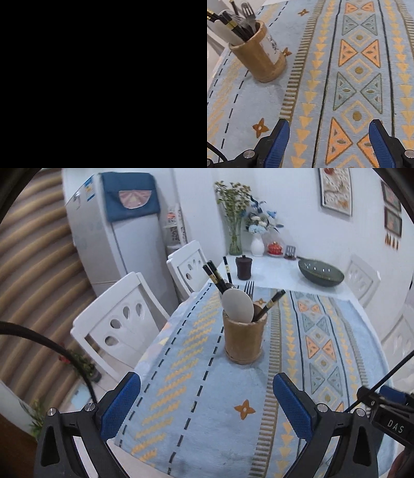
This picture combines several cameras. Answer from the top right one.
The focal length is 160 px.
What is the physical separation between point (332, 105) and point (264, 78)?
0.17 m

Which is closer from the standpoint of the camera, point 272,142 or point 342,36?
point 272,142

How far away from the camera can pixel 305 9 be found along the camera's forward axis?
20.53 inches

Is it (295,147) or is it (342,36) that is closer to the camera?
(295,147)

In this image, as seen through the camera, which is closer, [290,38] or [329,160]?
[329,160]

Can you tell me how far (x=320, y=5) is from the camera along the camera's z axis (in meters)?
0.51

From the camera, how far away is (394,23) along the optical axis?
0.36 meters

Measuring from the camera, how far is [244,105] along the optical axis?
1.179ft

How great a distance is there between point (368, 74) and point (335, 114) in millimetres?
107

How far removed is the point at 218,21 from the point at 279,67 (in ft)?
0.58

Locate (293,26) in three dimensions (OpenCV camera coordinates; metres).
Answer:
(-0.056, -0.177, 0.467)

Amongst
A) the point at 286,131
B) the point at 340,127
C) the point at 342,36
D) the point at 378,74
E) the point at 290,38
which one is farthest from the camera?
the point at 290,38

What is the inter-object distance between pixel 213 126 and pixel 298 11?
460 millimetres

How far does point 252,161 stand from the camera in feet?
0.24

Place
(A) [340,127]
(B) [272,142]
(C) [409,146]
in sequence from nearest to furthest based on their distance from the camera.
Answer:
(B) [272,142] → (C) [409,146] → (A) [340,127]

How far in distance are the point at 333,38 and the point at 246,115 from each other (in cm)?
28.4

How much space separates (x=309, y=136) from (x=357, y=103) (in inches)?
4.16

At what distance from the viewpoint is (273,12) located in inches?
22.88

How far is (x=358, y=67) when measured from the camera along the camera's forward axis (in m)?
0.32

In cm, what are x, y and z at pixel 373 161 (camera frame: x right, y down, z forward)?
(9.8, 12.6, 21.7)

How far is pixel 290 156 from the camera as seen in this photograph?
265 mm

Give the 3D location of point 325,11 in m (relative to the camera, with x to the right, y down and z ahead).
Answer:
(0.044, -0.233, 0.476)

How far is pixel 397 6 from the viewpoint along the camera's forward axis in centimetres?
39.9
